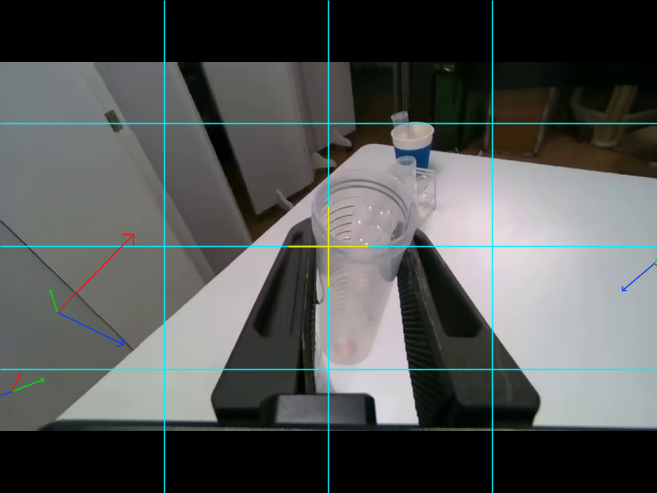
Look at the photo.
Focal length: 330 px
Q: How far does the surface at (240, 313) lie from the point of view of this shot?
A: 0.479 m
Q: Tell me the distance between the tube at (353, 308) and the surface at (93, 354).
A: 1.322 m
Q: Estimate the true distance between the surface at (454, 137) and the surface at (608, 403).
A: 1.718 m
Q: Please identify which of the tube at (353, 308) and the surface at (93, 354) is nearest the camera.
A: the tube at (353, 308)
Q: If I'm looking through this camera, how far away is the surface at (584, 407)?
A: 0.314 m
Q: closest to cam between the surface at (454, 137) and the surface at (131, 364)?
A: the surface at (131, 364)
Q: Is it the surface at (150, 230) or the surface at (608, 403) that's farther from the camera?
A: the surface at (150, 230)
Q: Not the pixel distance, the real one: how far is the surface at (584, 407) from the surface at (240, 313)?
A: 0.408 m
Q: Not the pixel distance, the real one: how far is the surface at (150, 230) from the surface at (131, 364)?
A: 0.560 m
